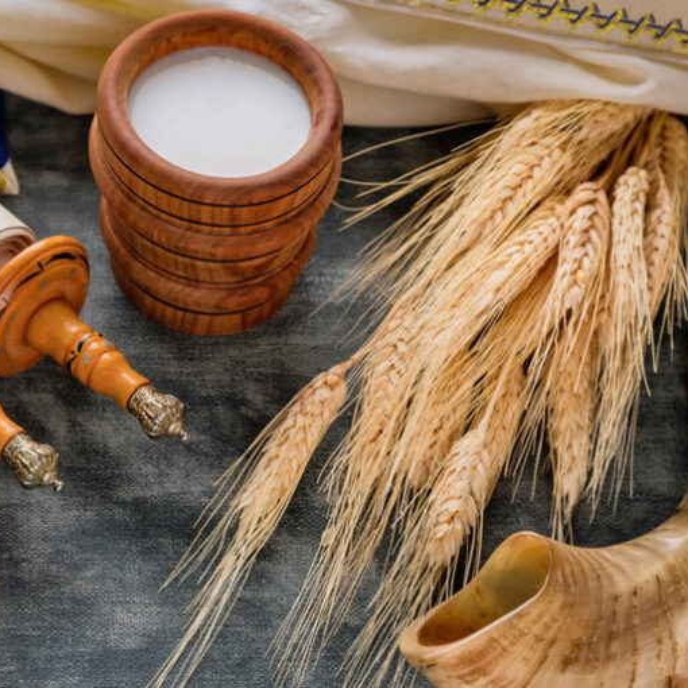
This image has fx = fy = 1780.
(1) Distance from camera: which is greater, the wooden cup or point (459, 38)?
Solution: Point (459, 38).
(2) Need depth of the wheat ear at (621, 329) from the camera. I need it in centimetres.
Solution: ~72.3 cm.
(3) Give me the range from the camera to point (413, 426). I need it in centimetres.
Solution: ~71.3 cm.
